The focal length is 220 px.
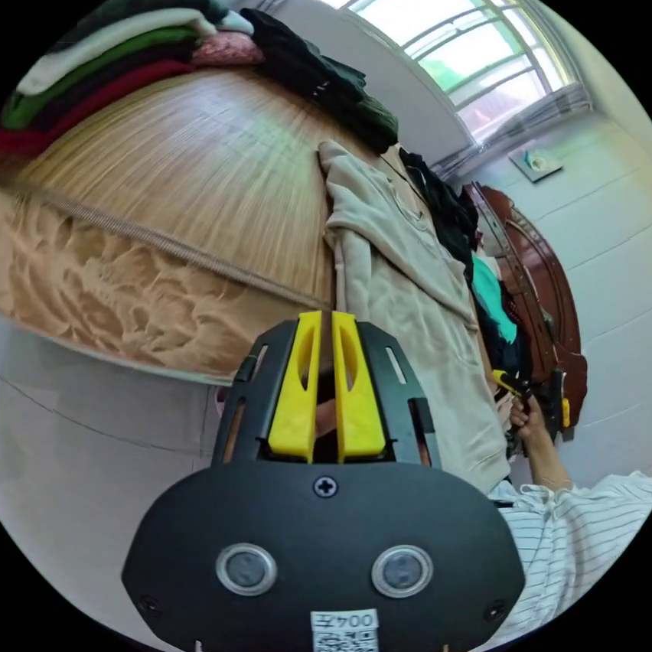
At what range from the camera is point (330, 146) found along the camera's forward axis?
2.599 feet

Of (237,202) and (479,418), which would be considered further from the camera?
(479,418)

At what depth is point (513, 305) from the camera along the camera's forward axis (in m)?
2.24

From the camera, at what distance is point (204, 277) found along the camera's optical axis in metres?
0.38

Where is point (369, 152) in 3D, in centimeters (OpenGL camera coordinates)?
(33.7, 133.5, -132.8)

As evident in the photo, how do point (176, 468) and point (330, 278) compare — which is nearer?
point (330, 278)

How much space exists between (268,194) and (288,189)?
3.82 inches

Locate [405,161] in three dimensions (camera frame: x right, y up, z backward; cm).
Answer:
(96.6, 198.9, -205.4)

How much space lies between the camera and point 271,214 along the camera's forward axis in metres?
0.52

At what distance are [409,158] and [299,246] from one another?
8.592 feet

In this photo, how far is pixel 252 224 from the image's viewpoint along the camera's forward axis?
18.67 inches

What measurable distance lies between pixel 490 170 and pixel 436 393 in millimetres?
6380

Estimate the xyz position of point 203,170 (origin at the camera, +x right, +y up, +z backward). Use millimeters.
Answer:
(-320, 403, -418)

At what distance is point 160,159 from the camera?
0.34 m

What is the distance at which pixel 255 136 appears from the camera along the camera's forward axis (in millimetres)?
582

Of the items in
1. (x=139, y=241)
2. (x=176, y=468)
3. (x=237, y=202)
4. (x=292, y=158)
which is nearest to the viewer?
(x=139, y=241)

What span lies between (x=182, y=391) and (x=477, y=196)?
6.12 meters

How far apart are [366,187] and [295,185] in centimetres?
34.0

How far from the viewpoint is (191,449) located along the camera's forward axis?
1.06 meters

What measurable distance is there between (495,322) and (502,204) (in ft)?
12.20

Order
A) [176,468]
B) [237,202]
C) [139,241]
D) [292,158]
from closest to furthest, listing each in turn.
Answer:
1. [139,241]
2. [237,202]
3. [292,158]
4. [176,468]

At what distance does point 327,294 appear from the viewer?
0.56 m
